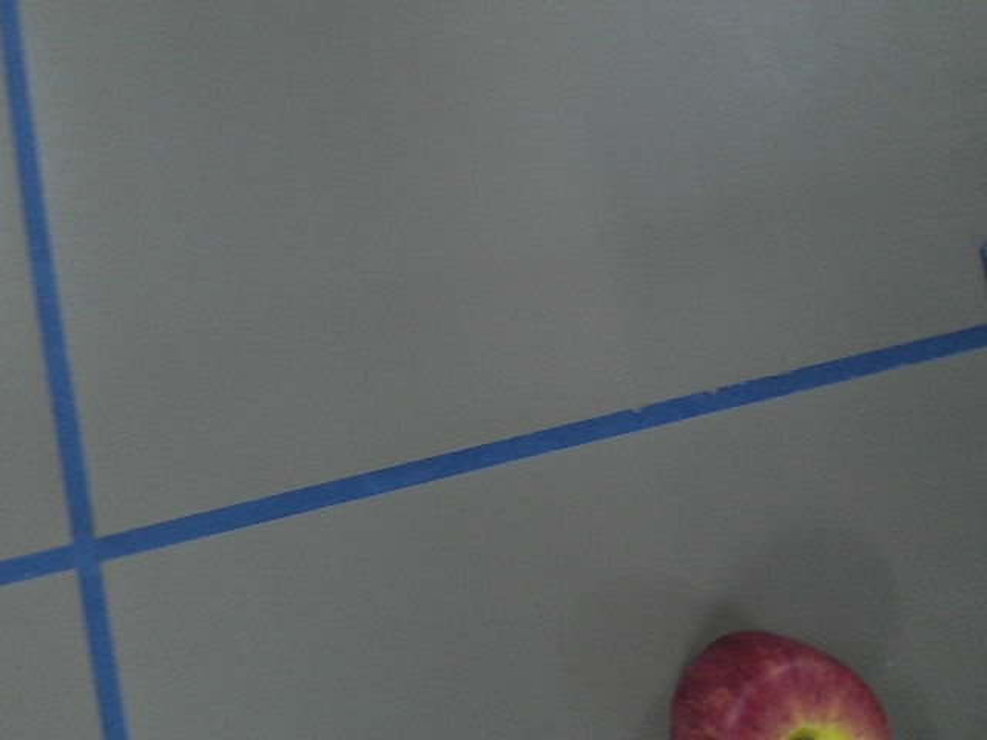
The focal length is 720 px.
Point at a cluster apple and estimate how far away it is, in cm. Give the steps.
Location: (756, 685)
Opposite edges: (679, 685), (865, 685)
Size in pixels = 865 − 679 = 186 px
Physical size ≈ 6.8 cm
Depth = focal length × physical size / size in pixels = 720 × 6.8 / 186 = 26.3 cm
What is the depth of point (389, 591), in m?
0.300
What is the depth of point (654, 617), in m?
0.300
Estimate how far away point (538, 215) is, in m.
0.314
